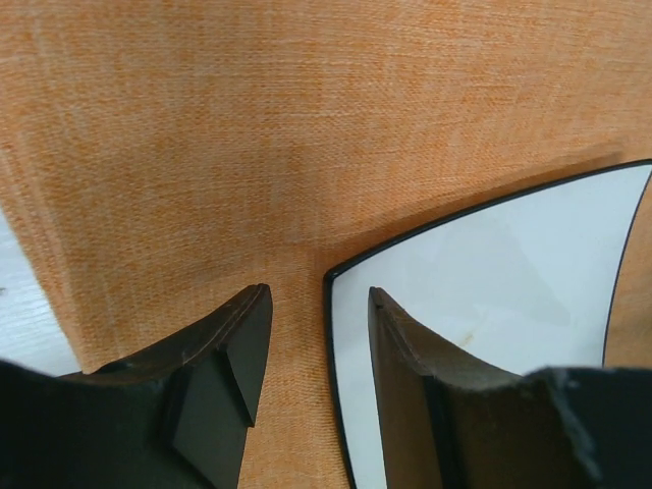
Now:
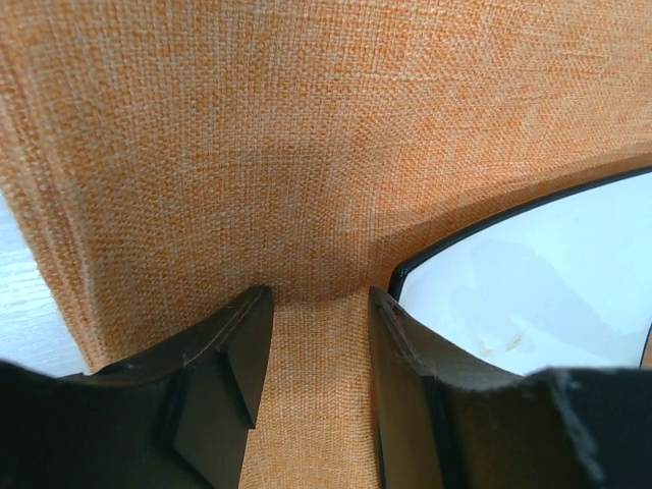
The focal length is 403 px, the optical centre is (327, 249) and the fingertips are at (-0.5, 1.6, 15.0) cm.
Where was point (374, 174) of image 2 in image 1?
[314, 193]
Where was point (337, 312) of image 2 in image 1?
[290, 310]
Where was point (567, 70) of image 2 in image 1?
[481, 99]
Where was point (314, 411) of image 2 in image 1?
[277, 398]
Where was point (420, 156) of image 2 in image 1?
[353, 176]
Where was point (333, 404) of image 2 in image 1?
[293, 392]
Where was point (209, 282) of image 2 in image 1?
[176, 290]
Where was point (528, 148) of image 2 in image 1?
[458, 165]
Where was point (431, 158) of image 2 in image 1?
[364, 178]
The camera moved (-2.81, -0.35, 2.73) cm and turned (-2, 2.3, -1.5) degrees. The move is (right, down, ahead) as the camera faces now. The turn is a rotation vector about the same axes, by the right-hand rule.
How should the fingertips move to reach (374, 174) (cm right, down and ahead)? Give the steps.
In image 1: (314, 193)
Lens distortion: small
With the camera's turn undone = (314, 193) rotated by (2, -2.3, 1.5) degrees = (299, 178)
Disparity in x = 299 - 374 = -75 px
Pixels from centre = 299 - 327 = -28 px
Depth = (focal length * move right - pixels from centre * move ahead) / disparity = (403 * (-2.81) - (-28) * 2.73) / (-75) = (-1132.43 - (-76.44)) / (-75) = -1055.99 / (-75) = 14.1 cm
Right of the camera = (x - centre x) * depth / focal length = (374 - 327) * 14.1 / 403 = 1.6 cm
Down from the camera = (y - centre y) * depth / focal length = (174 - 249) * 14.1 / 403 = -2.6 cm
Offset = (right, down, depth) - fingertips = (1.6, -2.6, 14.1) - (-0.5, 1.6, 15.0) = (2.1, -4.2, -0.9) cm
Between the fingers? no
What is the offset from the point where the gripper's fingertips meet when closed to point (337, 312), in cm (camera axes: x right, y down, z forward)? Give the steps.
In image 1: (290, 310)
Lens distortion: small
With the camera's turn undone = (290, 310) rotated by (2, -2.3, 1.5) degrees = (272, 295)
Disparity in x = 272 - 337 = -65 px
Pixels from centre = 272 - 327 = -55 px
Depth = (focal length * move right - pixels from centre * move ahead) / disparity = (403 * (-2.81) - (-55) * 2.73) / (-65) = (-1132.43 - (-150.15)) / (-65) = -982.28 / (-65) = 15.1 cm
Right of the camera = (x - centre x) * depth / focal length = (337 - 327) * 15.1 / 403 = 0.4 cm
Down from the camera = (y - centre y) * depth / focal length = (312 - 249) * 15.1 / 403 = 2.4 cm
Offset = (right, down, depth) - fingertips = (0.4, 2.4, 15.1) - (-0.5, 1.6, 15.0) = (0.9, 0.8, 0.1) cm
Between the fingers? yes
